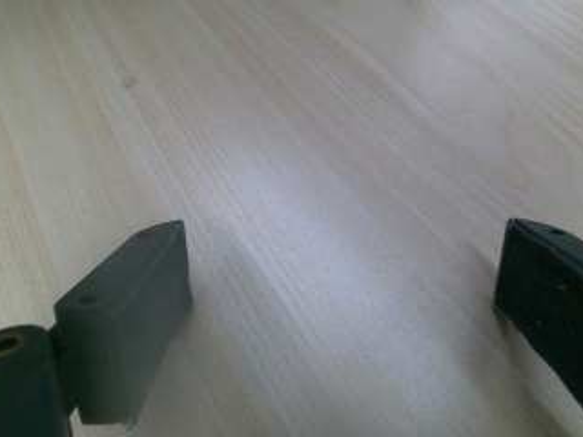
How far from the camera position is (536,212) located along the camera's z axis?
0.370 feet

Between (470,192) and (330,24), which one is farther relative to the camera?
(330,24)

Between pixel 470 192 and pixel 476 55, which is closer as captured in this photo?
pixel 470 192

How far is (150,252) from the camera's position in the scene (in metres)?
0.079

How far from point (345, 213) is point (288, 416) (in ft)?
0.182

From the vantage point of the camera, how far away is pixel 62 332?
0.063m

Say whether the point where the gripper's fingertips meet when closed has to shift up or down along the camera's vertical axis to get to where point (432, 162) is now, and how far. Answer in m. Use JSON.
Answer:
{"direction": "up", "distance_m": 0.024}

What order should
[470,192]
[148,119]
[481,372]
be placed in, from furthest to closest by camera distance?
[148,119], [470,192], [481,372]

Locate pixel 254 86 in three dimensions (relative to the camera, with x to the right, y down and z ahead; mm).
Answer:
(-13, -47, 142)

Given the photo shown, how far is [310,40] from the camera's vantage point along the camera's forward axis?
0.153 meters

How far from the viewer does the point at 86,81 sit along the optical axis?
148 millimetres

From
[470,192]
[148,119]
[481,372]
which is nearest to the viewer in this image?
[481,372]

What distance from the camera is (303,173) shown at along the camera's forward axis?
123 mm

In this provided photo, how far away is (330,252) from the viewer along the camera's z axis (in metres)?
0.111

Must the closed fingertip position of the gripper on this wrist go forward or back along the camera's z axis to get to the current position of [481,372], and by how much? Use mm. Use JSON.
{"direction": "back", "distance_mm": 18}

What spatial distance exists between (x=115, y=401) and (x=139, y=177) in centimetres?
7.6

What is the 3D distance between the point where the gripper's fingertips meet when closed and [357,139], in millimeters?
37

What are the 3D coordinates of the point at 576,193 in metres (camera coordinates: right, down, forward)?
(0.086, -0.007, 0.115)

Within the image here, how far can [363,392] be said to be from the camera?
0.305ft

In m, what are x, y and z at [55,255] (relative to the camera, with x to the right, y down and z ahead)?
(-0.067, 0.011, 0.115)

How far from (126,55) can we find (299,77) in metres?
0.068

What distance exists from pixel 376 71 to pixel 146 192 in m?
0.090

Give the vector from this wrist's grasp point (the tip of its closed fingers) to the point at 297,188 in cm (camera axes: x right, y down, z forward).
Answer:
(-1.1, -1.6, 0.9)

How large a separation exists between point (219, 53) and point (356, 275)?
100 mm

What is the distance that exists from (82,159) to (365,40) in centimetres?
11.0

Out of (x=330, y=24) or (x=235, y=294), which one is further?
(x=330, y=24)

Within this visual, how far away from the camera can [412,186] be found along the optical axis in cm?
11.9
